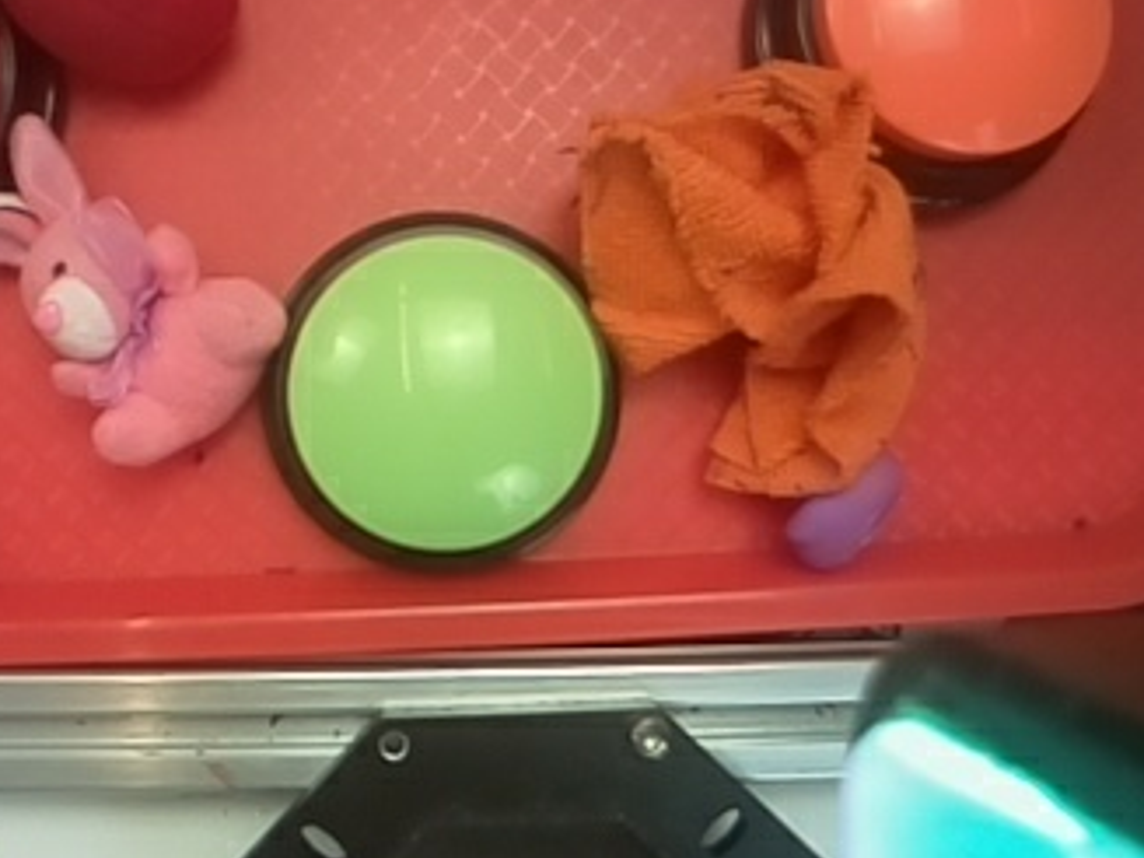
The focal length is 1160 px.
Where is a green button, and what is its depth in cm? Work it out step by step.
Pixel: (442, 383)
Opposite edges: (440, 215), (440, 569)
Span in pixels = 569 - 215 = 354 px
Actual span ≈ 8.1 cm
Depth = focal length * actual span / span in pixels = 1160 * 8.1 / 354 = 26.5 cm
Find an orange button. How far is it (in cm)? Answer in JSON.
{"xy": [967, 5], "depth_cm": 25.9}
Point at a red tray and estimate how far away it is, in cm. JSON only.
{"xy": [407, 5], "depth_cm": 29.1}
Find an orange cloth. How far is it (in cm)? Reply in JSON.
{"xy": [757, 264], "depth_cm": 24.7}
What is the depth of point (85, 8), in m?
0.259
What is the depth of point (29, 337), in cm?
28.7
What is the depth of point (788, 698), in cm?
28.0
